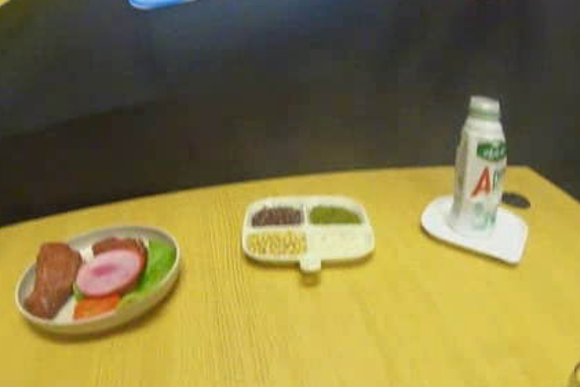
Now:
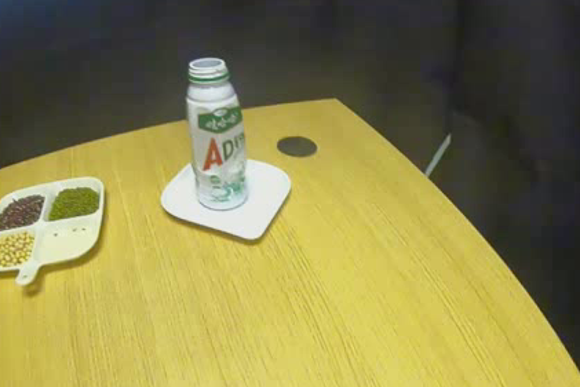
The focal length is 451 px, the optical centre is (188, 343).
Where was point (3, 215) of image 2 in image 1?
[258, 216]
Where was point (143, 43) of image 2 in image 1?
[386, 85]
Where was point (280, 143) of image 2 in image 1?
[501, 194]
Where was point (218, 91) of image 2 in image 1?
[493, 125]
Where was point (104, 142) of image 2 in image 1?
[340, 174]
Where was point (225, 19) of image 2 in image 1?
[448, 76]
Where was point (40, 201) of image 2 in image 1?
[296, 210]
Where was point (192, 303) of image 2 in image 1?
[479, 308]
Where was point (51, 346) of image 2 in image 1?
[348, 332]
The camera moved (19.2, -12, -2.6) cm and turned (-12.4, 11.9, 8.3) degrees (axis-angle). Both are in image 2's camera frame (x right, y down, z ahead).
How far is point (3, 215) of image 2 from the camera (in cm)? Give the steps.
In image 1: (258, 216)
Lens distortion: too large to triangulate
Depth ≈ 55.9 cm
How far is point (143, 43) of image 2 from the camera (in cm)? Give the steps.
In image 1: (386, 85)
Lens distortion: too large to triangulate
Depth ≈ 50.6 cm
